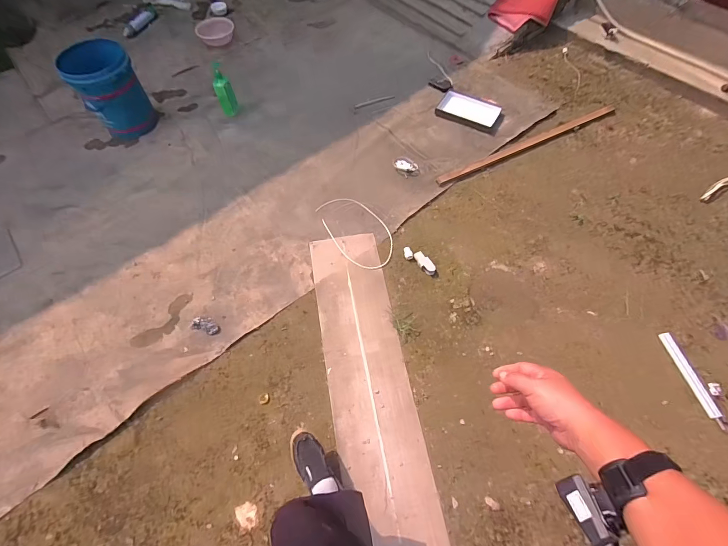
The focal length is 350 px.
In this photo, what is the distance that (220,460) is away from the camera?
114.6 centimetres

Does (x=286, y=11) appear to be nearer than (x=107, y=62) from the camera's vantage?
No

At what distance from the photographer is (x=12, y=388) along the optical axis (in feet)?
3.988

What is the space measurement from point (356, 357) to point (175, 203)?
1.119m

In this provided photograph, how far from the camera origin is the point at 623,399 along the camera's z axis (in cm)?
122.0

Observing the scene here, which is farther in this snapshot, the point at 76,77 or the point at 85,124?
the point at 85,124

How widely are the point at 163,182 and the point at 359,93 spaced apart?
111.6cm

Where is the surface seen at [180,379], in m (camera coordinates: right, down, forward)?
(-0.655, 0.380, 1.257)

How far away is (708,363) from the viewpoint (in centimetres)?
124.7

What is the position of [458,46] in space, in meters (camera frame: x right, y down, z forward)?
(0.586, -1.410, 2.183)

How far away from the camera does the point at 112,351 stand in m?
1.277

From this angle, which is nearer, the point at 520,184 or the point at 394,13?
the point at 520,184

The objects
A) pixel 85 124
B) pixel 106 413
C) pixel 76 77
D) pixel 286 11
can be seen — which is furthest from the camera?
pixel 286 11

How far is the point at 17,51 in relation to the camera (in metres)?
1.921

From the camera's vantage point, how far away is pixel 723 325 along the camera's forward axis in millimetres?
1298

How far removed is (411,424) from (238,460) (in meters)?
0.581

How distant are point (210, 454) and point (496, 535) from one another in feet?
3.021

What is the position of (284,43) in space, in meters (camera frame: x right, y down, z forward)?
(-0.479, -1.385, 2.118)

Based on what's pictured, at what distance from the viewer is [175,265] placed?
4.750 ft

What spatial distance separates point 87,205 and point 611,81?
284.2 centimetres

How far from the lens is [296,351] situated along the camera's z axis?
1318 millimetres

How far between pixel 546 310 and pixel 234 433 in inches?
48.48

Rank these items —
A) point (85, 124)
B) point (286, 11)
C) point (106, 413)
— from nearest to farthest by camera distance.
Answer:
point (106, 413) → point (85, 124) → point (286, 11)
